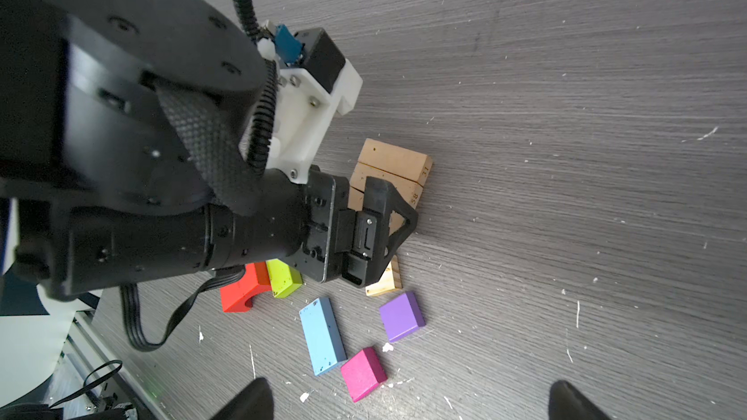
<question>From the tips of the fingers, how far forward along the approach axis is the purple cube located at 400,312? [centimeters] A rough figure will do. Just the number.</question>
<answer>13</answer>
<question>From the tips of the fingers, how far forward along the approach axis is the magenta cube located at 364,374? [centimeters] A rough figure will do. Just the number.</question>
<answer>11</answer>
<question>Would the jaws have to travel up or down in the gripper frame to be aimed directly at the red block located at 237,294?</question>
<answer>down</answer>
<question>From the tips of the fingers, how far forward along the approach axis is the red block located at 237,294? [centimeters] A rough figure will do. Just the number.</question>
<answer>20</answer>
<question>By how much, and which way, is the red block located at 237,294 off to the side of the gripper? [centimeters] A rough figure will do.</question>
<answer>19 to the left</answer>
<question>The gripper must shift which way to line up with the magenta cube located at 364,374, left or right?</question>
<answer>left</answer>
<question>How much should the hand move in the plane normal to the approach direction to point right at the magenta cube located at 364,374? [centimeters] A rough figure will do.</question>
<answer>4 to the left, 13 down</answer>
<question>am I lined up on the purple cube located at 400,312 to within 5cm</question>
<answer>no</answer>
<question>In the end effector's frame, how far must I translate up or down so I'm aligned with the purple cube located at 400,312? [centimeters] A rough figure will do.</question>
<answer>9 down</answer>
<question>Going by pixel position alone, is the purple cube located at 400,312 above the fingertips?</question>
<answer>yes</answer>
